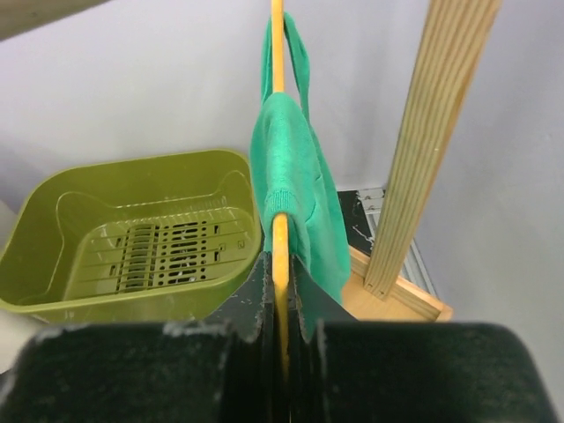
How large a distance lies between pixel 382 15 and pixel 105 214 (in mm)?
616

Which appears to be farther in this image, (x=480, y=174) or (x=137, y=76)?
(x=137, y=76)

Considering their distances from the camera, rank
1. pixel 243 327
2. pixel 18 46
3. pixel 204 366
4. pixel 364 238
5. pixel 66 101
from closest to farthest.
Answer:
pixel 204 366, pixel 243 327, pixel 18 46, pixel 66 101, pixel 364 238

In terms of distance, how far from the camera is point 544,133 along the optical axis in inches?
14.32

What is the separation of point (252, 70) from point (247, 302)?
52.6cm

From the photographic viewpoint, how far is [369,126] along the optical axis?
66.4 cm

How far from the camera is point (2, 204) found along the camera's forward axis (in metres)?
0.618

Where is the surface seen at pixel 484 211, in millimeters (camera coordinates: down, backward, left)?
(-5, -481, -279)

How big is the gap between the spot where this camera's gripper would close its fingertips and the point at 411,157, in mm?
245

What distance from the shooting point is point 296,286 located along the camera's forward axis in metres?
0.103

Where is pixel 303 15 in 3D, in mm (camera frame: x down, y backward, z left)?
(-289, -495, -26)

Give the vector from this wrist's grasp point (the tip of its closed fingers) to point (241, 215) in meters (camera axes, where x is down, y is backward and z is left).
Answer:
(-0.019, -0.555, 0.087)

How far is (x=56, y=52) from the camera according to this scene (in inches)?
19.27

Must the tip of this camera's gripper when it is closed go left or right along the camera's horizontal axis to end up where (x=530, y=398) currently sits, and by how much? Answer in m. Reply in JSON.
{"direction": "right", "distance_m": 0.023}

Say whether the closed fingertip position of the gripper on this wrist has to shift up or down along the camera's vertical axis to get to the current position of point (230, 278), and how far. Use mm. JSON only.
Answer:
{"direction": "down", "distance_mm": 63}

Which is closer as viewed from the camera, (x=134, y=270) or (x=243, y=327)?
(x=243, y=327)

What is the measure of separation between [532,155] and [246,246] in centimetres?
46.4

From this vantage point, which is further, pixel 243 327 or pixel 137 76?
pixel 137 76

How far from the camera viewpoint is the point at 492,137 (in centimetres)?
44.7

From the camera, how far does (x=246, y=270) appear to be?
47.1 centimetres

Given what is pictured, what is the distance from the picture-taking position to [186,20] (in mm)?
480

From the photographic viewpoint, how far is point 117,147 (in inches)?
24.64

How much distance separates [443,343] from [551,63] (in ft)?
1.433

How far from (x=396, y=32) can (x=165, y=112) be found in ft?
1.297

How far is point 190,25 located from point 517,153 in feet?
1.516

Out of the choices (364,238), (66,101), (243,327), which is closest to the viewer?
(243,327)

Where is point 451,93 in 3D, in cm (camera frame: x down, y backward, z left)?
(-9.9, -27.8, -13.5)
